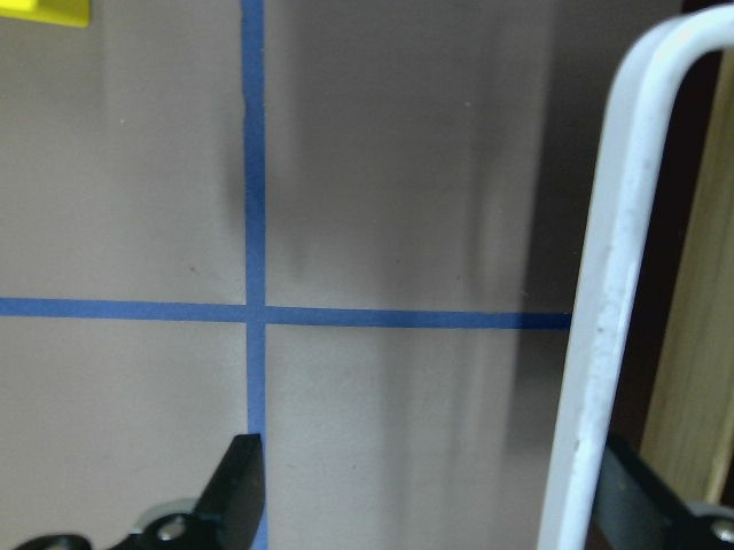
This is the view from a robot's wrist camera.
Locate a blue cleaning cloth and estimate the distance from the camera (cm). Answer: not visible
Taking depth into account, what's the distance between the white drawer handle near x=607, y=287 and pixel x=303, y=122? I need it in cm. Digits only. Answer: 17.2
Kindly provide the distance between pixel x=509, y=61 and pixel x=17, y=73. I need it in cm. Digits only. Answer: 22.8
